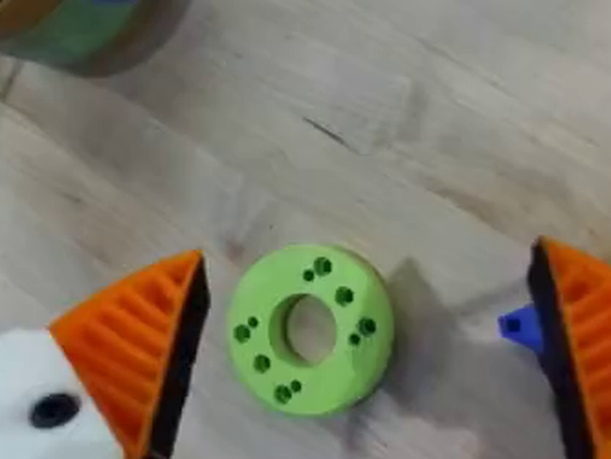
Compute the depth of the point at 498,142 in camera coordinates.
A. 477 mm B. 335 mm C. 679 mm D. 235 mm
=> B
Is the point at 380,79 less than 100 mm away from where the picture was taken?
A. Yes B. No
=> B
Looking at this photo, would you say the point at 210,397 is nearer to the camera than the point at 586,21?
A. No B. Yes
=> A
Please estimate how far the point at 210,397 lies from the point at 586,21.
A. 284 mm B. 190 mm C. 425 mm D. 636 mm
=> A
